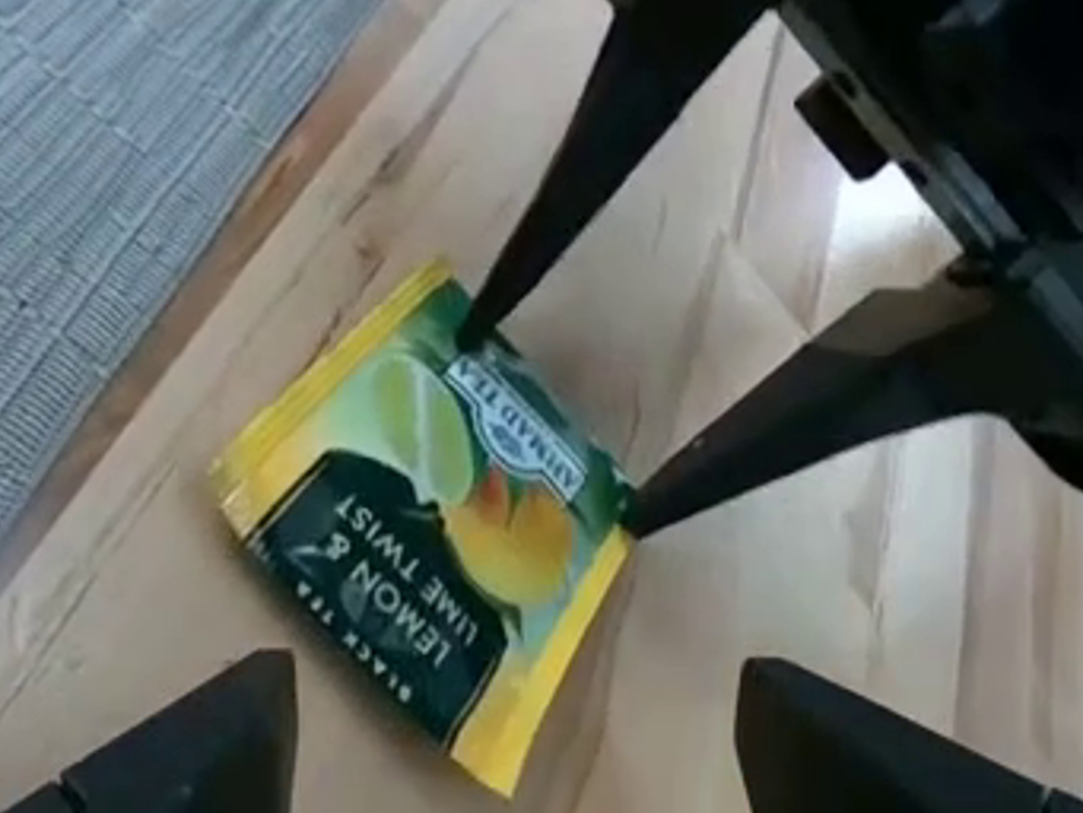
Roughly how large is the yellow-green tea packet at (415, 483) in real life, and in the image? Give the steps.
True size ≈ 6.7 cm
Edges: (309, 368), (571, 654)
Size in the image = √((571 − 309)² + (654 − 368)²) = 388 px
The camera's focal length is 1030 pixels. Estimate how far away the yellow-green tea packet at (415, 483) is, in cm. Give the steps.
Depth = focal length × true size / size in the image = 1030 × 6.7 / 388 = 17.8 cm
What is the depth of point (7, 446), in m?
0.132
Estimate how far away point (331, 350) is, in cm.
17.0
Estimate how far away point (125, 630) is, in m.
0.136
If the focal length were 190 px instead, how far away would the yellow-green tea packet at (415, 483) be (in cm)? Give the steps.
Depth = focal length × true size / size in the image = 190 × 6.7 / 388 = 3.3 cm
